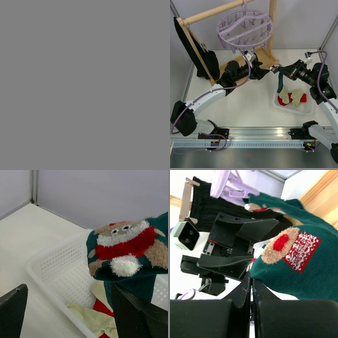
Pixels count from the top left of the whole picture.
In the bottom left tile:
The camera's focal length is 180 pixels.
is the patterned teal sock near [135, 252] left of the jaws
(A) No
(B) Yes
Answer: A
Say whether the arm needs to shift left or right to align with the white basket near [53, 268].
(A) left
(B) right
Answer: A
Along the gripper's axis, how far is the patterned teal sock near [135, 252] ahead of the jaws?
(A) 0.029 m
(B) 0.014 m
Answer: B
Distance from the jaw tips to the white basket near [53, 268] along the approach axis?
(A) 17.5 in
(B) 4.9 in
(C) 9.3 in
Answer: C
